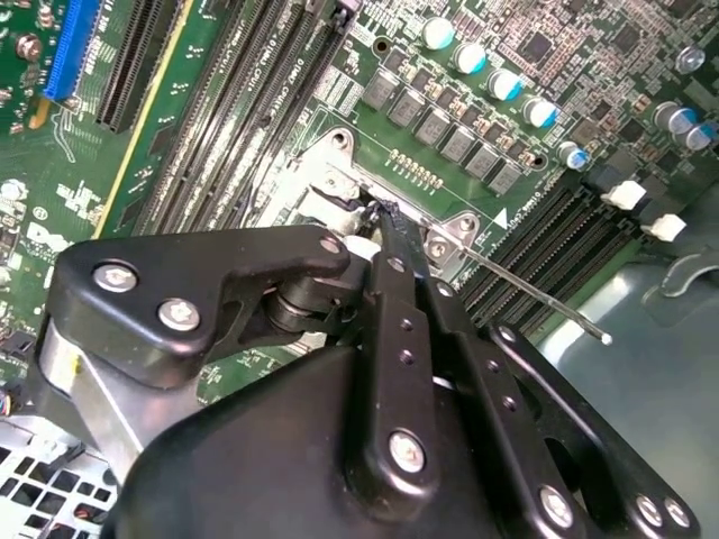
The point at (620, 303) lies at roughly 17.5 centimetres from the camera.
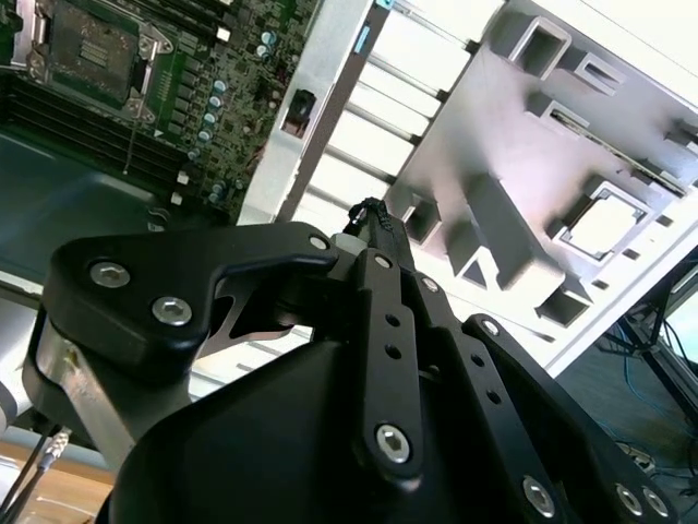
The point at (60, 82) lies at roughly 32.1 centimetres from the camera.
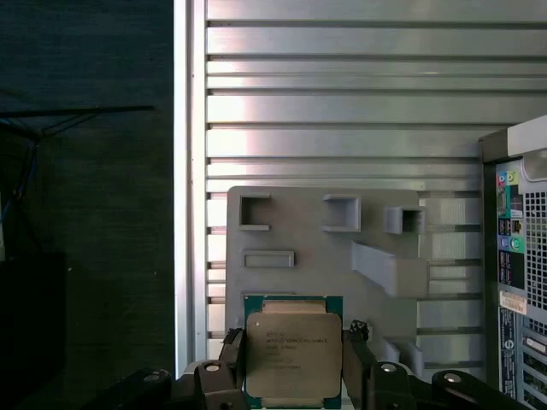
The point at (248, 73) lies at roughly 39.0 centimetres from the camera.
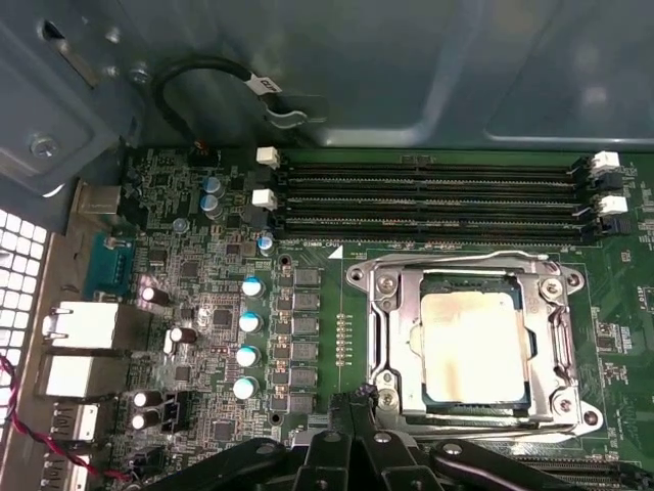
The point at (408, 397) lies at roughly 16.0 centimetres from the camera.
